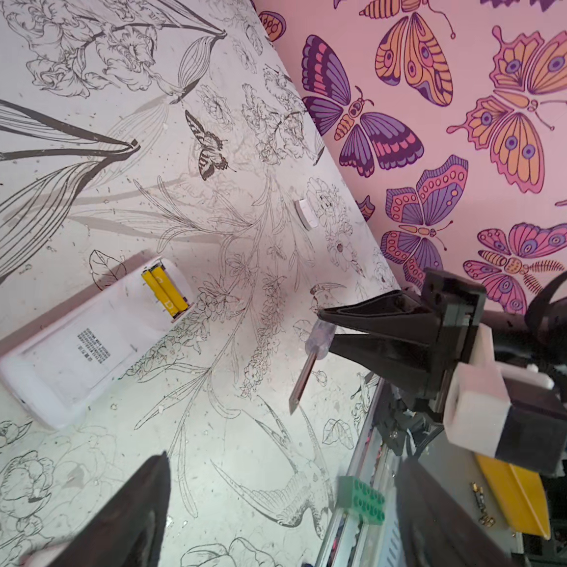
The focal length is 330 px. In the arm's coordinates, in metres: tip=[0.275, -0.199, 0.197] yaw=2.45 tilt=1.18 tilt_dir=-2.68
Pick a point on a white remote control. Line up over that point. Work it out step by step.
White remote control: at (84, 351)
Spot straight below the gripper: (67, 494)
Error right in the picture: about -0.017 m (measured in the arm's xy plane; from this camera angle, the point appears right of the landing spot)
Error up in the picture: about 0.079 m
Picture right, in the arm's axes = (cos(yaw), sin(yaw)) = (cos(2.45), sin(2.45)) = (-0.770, 0.638)
Picture up, in the arm's axes = (-sin(yaw), cos(yaw)) = (-0.638, -0.770)
Move = error right * picture right + error up * picture up = -0.017 * (-0.770, 0.638) + 0.079 * (-0.638, -0.770) = (-0.037, -0.072) m
New position = tip + move = (0.275, -0.199) + (-0.037, -0.072) = (0.238, -0.271) m
Distance to move = sqrt((-0.037)^2 + (-0.072)^2) = 0.081 m
Lined up before the move (within 0.02 m)? 0.081 >= 0.02, so no
